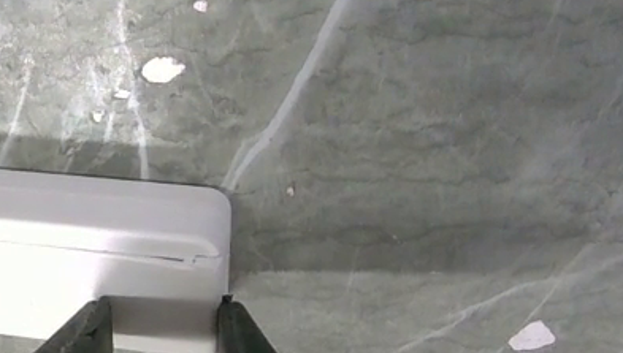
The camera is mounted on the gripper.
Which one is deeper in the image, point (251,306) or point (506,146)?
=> point (251,306)
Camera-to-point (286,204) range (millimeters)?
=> 154
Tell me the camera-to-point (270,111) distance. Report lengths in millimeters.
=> 142
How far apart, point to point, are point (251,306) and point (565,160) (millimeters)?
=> 76
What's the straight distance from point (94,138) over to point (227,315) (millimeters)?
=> 50
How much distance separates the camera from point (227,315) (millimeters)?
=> 128
